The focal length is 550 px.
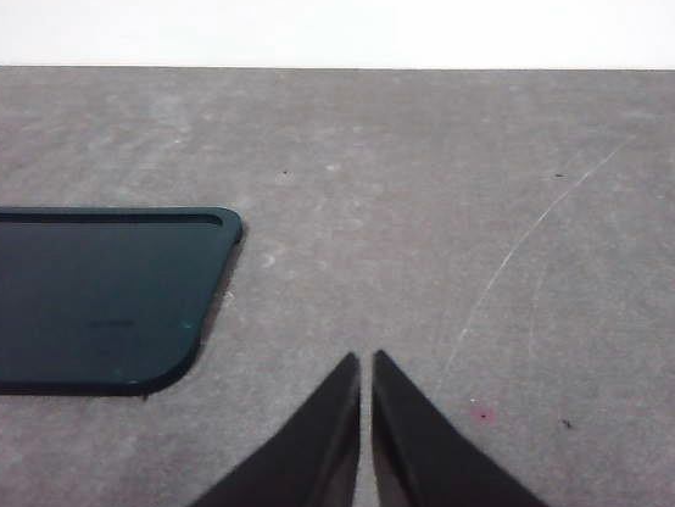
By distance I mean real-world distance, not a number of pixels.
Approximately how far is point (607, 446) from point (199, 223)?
0.281 m

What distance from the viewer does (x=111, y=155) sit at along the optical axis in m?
0.488

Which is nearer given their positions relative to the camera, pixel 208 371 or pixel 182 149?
pixel 208 371

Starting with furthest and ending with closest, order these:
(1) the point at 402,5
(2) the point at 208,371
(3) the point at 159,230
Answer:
(1) the point at 402,5
(3) the point at 159,230
(2) the point at 208,371

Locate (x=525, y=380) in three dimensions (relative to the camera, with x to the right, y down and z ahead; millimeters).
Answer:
(92, 62, 267)

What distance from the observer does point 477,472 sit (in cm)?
7.5

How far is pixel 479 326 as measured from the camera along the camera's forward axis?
11.76 inches

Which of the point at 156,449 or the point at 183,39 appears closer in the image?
the point at 156,449

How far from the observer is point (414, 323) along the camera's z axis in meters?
0.302

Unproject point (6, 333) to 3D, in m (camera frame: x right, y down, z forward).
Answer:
(-0.174, 0.042, 0.301)

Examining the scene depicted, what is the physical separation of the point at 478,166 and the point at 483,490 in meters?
0.410

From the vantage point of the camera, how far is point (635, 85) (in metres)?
0.607

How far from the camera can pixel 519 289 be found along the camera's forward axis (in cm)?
32.3

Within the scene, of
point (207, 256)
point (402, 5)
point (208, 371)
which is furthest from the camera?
point (402, 5)

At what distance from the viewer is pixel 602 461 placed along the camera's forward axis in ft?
0.754

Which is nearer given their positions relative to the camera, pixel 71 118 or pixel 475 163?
pixel 475 163

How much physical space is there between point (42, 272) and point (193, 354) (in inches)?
5.09

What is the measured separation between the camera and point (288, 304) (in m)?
0.318

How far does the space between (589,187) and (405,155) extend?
0.498 ft

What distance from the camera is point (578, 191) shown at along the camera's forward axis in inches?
16.36

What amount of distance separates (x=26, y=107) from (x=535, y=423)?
1.904ft

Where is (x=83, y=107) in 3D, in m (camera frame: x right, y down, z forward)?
(-0.263, -0.152, 0.583)

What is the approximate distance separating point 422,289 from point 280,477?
257 millimetres
